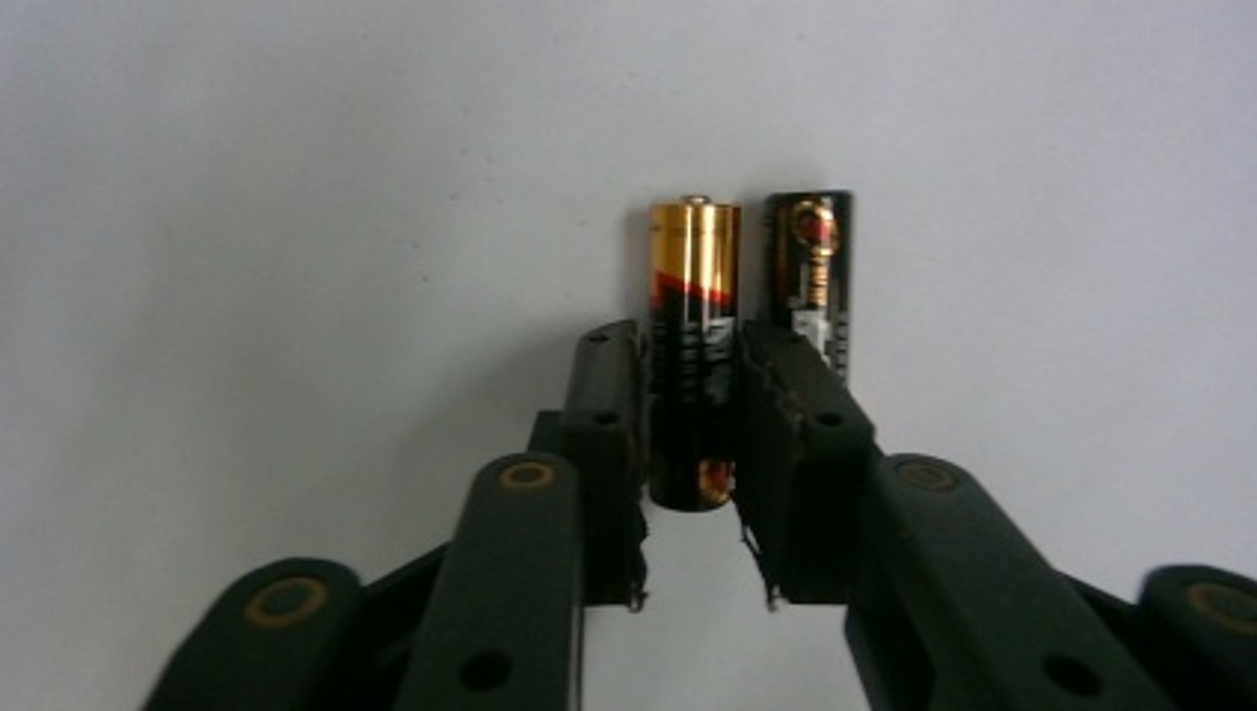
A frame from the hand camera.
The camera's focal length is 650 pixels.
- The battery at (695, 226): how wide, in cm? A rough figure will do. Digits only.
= 1
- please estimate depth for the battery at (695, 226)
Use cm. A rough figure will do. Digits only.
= 9
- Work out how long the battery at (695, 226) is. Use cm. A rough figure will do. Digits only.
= 4
